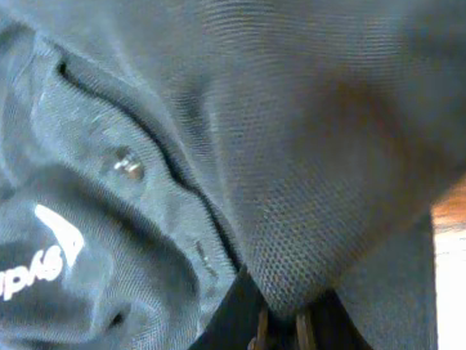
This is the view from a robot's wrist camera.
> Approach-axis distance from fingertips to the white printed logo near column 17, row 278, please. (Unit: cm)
4.0 cm
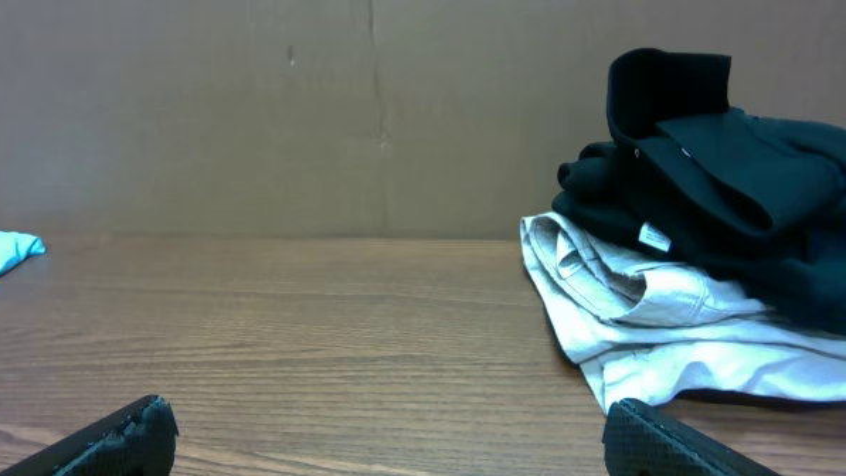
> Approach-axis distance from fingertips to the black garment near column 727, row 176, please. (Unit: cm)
22.8 cm
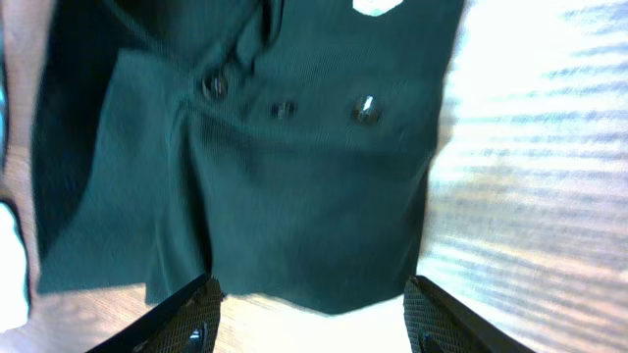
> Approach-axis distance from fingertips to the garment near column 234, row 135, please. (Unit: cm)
12.2 cm
